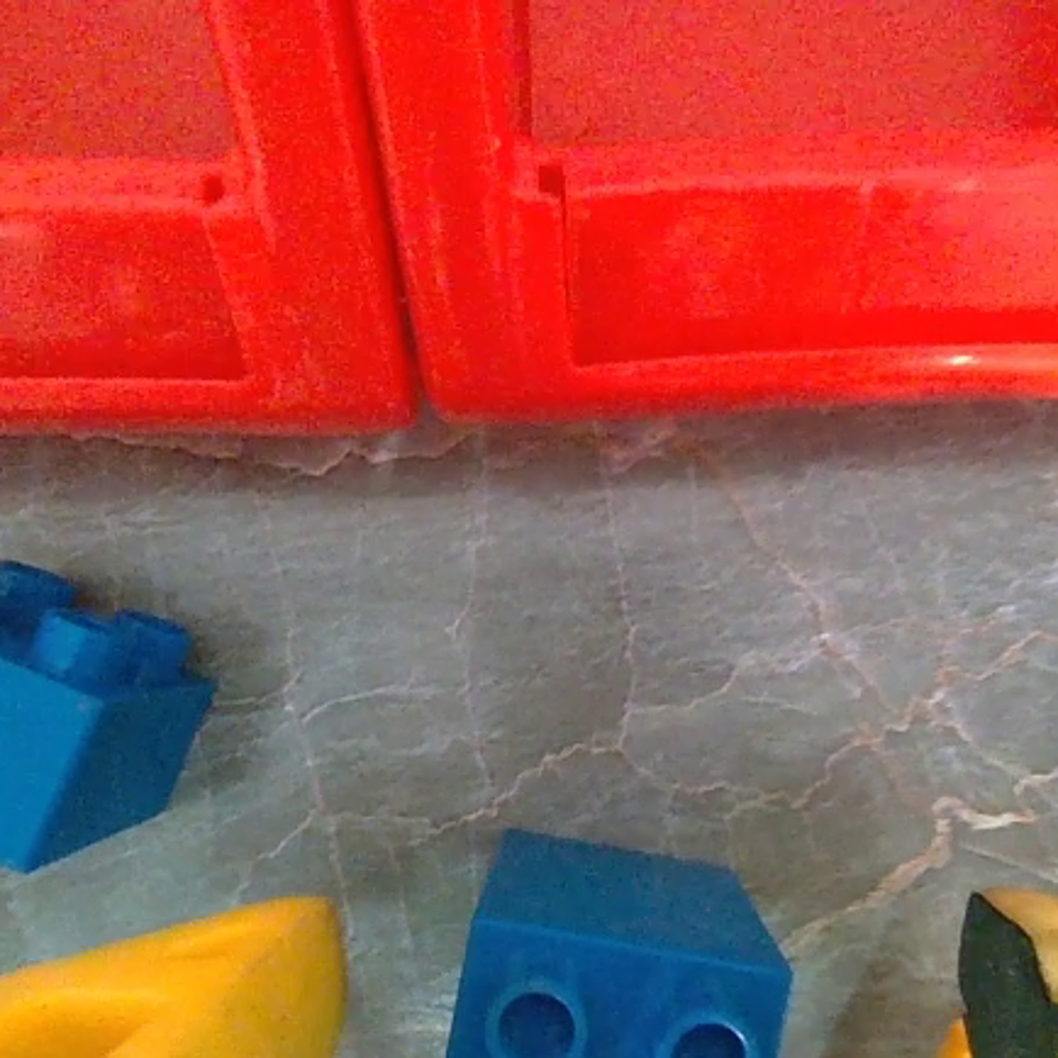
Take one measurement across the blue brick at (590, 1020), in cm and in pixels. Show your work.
Physical size ~ 3.1 cm
Edge pixels: (457, 996), (776, 1054)
Size in the image = sqrt((776 - 457)**2 + (1054 - 996)**2) = 324 px
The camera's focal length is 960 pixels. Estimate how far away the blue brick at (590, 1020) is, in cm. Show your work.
Depth = focal length * physical size / size in the image = 960 * 3.1 / 324 = 9.2 cm
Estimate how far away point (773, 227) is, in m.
0.089
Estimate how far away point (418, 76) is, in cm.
7.4
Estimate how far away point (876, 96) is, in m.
0.132
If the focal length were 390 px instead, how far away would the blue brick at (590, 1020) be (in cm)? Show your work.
Depth = focal length * physical size / size in the image = 390 * 3.1 / 324 = 3.7 cm
